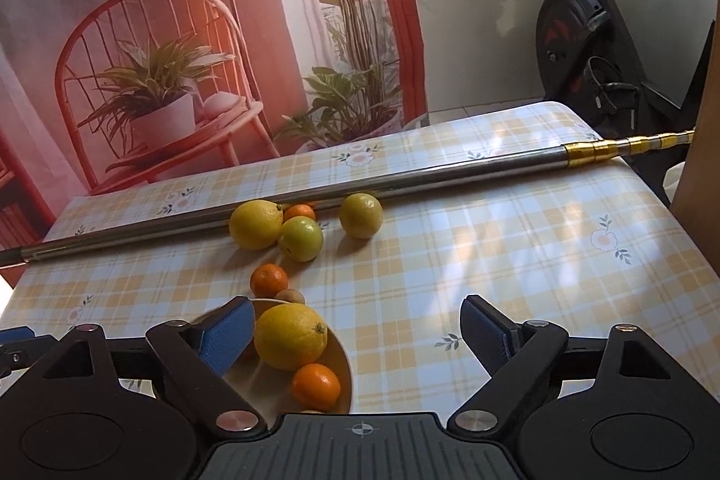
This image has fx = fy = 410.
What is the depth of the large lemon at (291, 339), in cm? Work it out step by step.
Real size ≈ 5.2 cm
Opposite edges: (275, 305), (304, 365)
Apparent size = √((304 - 275)² + (365 - 305)²) = 67 px
Distance from the camera = focal length × real size / apparent size = 410 × 5.2 / 67 = 31.8 cm
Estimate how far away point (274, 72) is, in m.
0.869
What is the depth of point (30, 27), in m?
0.498
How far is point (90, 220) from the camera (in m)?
0.587
